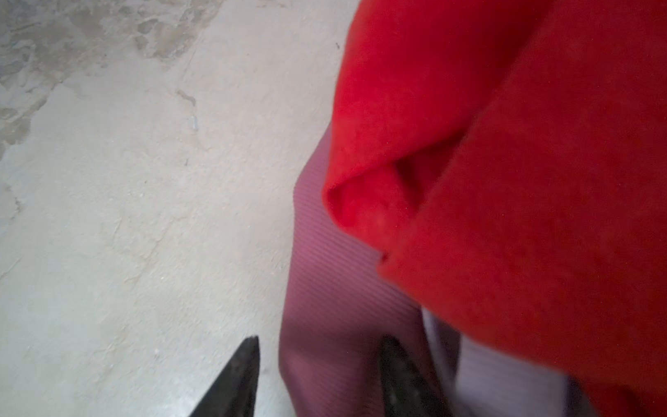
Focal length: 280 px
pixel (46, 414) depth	128 mm.
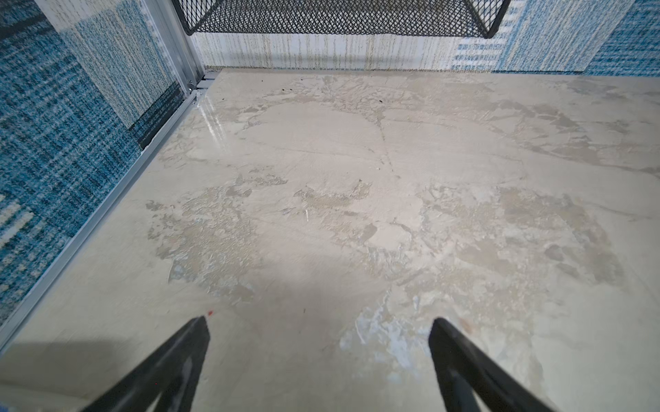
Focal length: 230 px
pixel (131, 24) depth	315 mm.
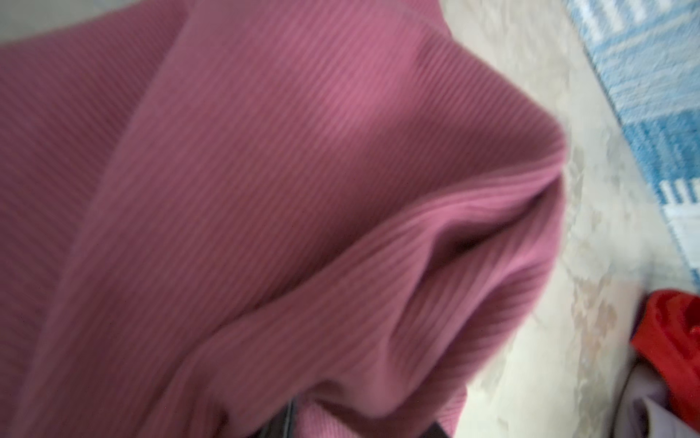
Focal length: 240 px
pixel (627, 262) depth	301 mm.
